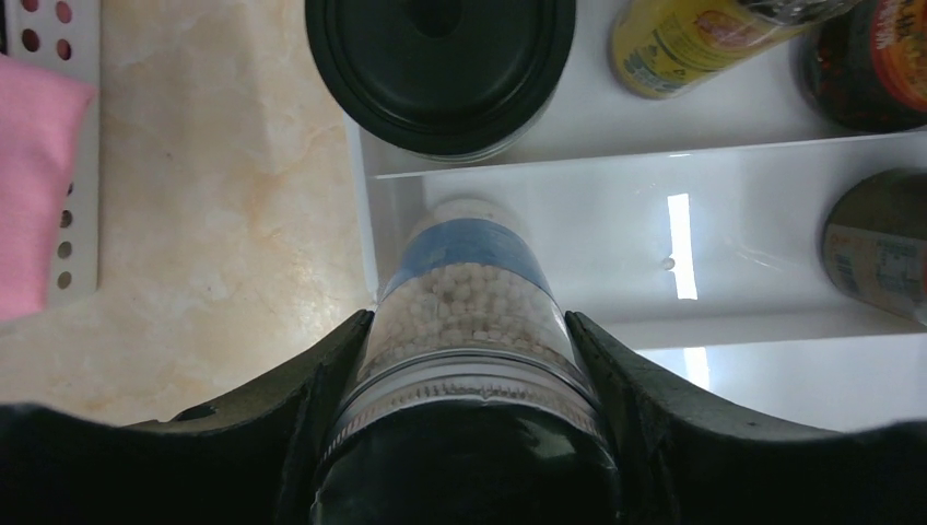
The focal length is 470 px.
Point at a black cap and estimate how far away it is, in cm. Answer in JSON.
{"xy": [442, 68], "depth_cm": 10.6}
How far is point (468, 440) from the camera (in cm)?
7.9
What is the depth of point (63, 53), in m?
0.201
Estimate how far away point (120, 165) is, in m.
0.233
